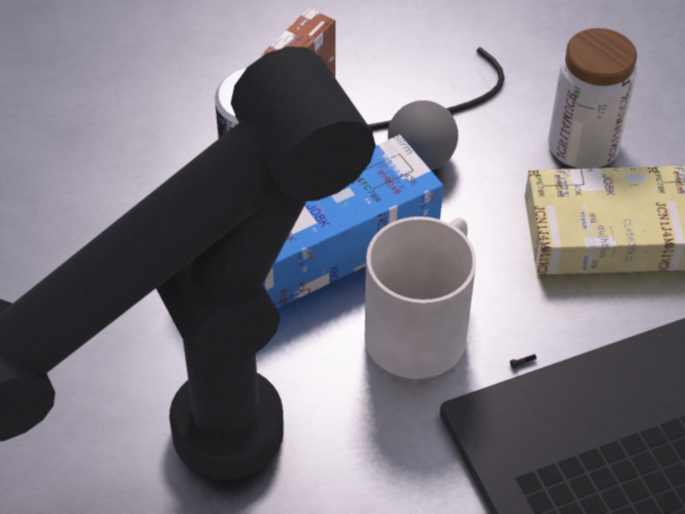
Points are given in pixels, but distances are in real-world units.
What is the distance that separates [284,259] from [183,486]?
209 mm

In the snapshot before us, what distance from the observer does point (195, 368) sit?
1.101 m

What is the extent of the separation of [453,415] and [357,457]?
0.087 metres

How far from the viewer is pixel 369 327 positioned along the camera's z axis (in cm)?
123.6

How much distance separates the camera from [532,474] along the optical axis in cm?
117.6

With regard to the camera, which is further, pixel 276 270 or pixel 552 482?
pixel 276 270

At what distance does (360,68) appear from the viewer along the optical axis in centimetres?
148.1

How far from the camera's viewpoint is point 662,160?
1.405 meters

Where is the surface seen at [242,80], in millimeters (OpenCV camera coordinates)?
(-66, -116, 966)

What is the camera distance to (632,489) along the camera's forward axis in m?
1.168

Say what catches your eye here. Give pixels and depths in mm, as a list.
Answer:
- mug (419,274): 1274 mm
- ball (426,131): 1344 mm

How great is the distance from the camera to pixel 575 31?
1.516 metres

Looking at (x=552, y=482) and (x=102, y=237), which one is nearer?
(x=102, y=237)

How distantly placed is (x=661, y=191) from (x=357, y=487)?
398 millimetres

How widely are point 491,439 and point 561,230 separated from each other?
21.4 cm

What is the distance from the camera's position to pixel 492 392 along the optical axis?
48.24 inches

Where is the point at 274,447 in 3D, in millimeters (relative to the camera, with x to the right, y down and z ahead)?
(-55, 154, 1185)

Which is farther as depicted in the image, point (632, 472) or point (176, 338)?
point (176, 338)
